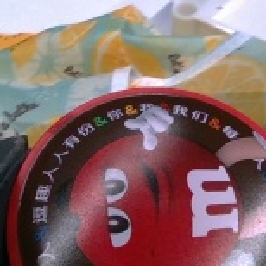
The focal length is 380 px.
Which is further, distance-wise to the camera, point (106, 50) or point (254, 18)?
point (254, 18)

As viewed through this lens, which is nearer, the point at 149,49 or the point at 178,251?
the point at 178,251

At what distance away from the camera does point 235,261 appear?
7.3 centimetres

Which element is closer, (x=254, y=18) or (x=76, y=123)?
(x=76, y=123)

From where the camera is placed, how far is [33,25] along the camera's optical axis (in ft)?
0.914

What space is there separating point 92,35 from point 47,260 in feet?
0.482

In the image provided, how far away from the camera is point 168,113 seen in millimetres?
85

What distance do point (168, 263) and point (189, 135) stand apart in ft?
0.090

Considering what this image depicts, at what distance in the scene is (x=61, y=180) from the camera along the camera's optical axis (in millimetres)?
78

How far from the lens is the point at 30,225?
0.244 ft

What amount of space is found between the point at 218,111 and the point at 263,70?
0.090 meters

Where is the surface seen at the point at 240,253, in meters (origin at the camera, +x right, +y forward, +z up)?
(0.021, 0.073, -0.024)

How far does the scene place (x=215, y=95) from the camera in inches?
6.69

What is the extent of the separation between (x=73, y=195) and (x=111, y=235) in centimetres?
1.1

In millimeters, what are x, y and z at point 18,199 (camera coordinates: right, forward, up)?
(-24, 77, -14)

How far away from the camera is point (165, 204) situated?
0.251 feet

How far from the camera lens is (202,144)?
83mm
